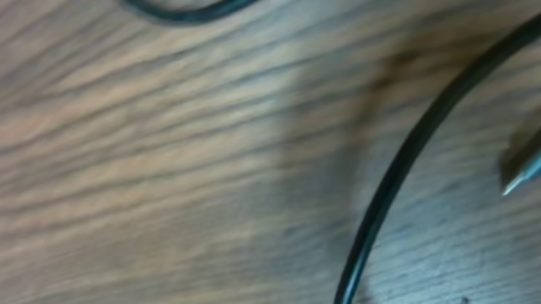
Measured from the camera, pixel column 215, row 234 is 17 centimetres away.
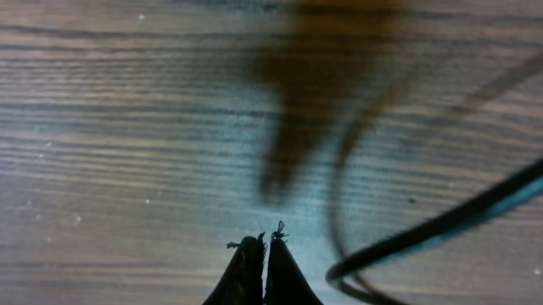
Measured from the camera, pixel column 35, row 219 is 13 centimetres away.
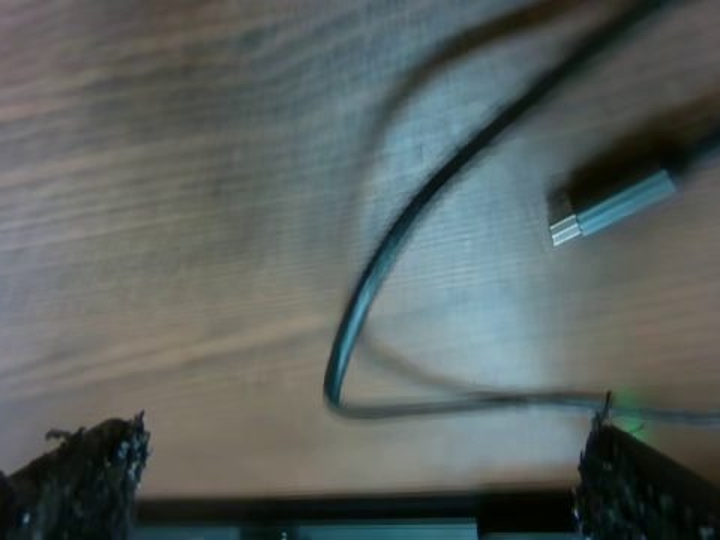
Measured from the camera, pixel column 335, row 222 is 13 centimetres away.
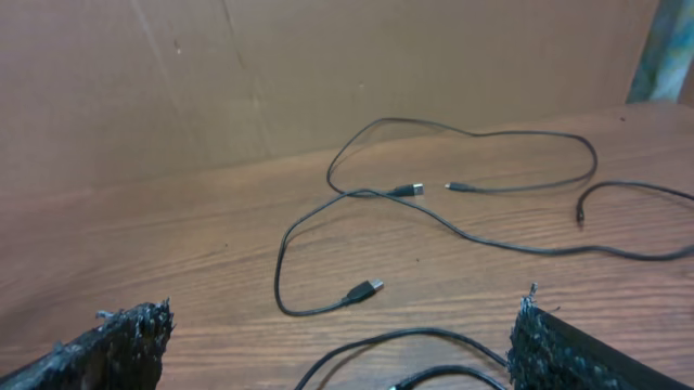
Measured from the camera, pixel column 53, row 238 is 58 centimetres away.
